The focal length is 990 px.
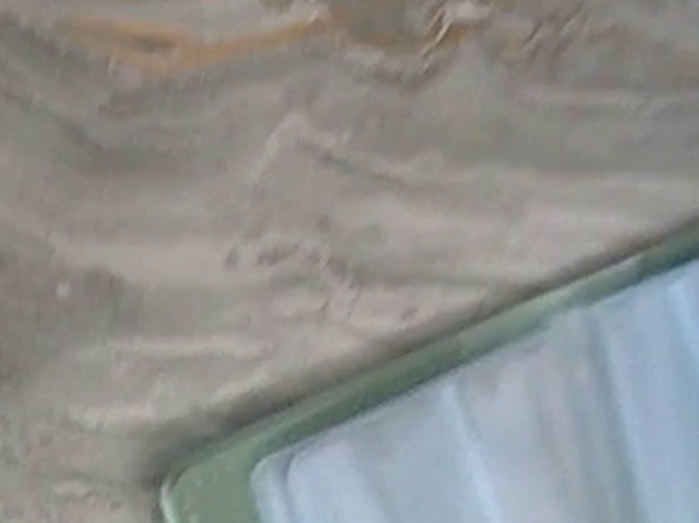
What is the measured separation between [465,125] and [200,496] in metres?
0.078

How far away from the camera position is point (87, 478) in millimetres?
148

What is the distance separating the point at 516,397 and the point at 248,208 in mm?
58

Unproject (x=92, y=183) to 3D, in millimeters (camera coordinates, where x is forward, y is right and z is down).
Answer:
(146, -39, -12)

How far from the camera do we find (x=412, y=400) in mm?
165

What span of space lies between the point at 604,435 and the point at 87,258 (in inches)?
3.98

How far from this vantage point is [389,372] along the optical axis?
171 mm

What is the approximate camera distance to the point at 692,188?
0.205 meters

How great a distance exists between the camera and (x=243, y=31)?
15.6cm

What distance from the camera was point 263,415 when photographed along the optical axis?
0.162m

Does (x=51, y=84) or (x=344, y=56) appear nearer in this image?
(x=51, y=84)

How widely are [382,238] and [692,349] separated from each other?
0.069m

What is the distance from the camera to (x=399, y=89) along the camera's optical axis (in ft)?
0.560

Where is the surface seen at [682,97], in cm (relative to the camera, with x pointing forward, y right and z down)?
(20.2, 6.3, -3.2)

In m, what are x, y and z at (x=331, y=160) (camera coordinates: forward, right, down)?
(0.165, -0.003, -0.017)

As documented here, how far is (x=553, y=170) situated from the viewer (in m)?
0.188

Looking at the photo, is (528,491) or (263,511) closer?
(263,511)

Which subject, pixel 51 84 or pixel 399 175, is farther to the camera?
pixel 399 175

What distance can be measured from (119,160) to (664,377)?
0.111m

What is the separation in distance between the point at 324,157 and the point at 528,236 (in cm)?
4.4

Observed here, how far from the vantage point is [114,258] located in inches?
5.83
